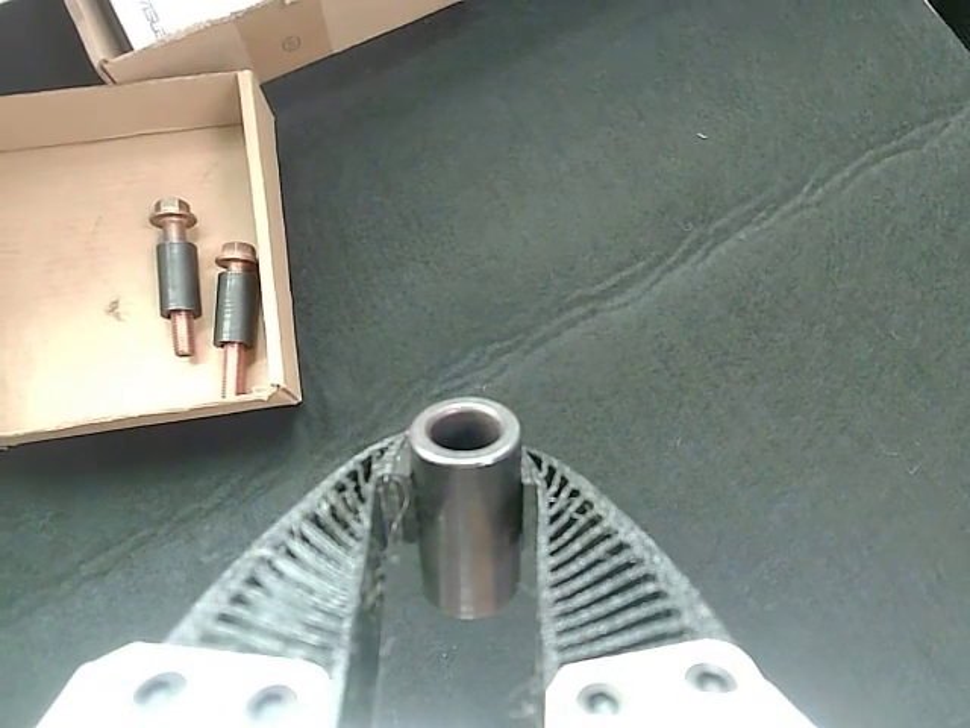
[request] Could you tell me the width of the dark sleeve? Reply in plain English.
[reply] My estimate is 1.9 cm.
[request] How long does the dark sleeve measure from end to end? Reply in plain English.
[reply] Roughly 4.1 cm.
[request] distance from camera to the dark sleeve? Reply in plain English.
[reply] I'd say 11.6 cm.
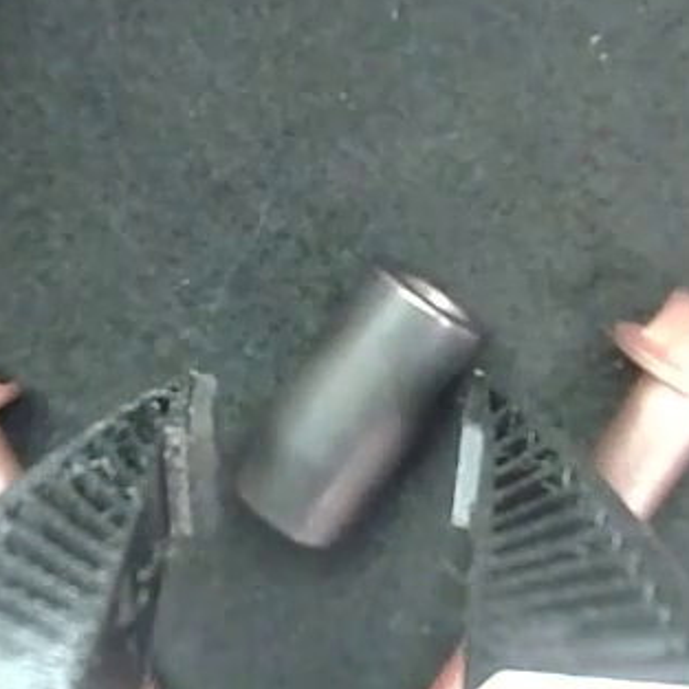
[request] Could you tell me the width of the sleeve? Reply in plain English.
[reply] My estimate is 1.7 cm.
[request] How long does the sleeve measure from end to end? Reply in plain English.
[reply] Roughly 3.7 cm.
[request] distance from camera to the sleeve? Reply in plain English.
[reply] I'd say 12.4 cm.
